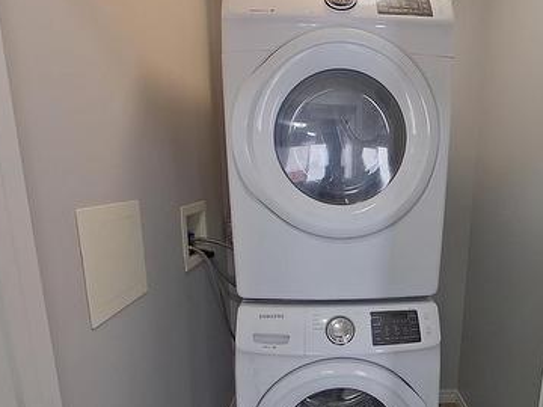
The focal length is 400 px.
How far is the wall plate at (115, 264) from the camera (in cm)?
96.8
